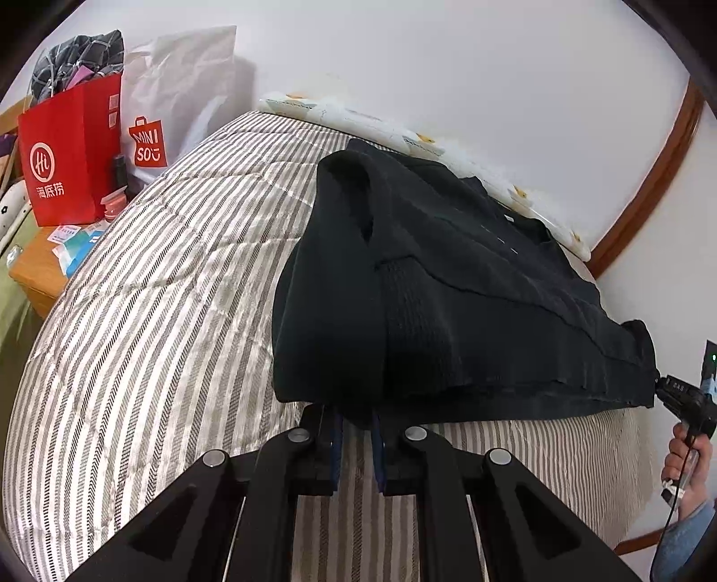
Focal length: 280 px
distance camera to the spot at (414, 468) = 7 centimetres.
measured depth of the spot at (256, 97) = 38 centimetres.
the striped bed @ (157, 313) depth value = 12 centimetres.
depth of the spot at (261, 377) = 13 centimetres.
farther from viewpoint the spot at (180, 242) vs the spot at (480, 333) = The spot at (180, 242).
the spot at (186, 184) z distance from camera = 20 centimetres.
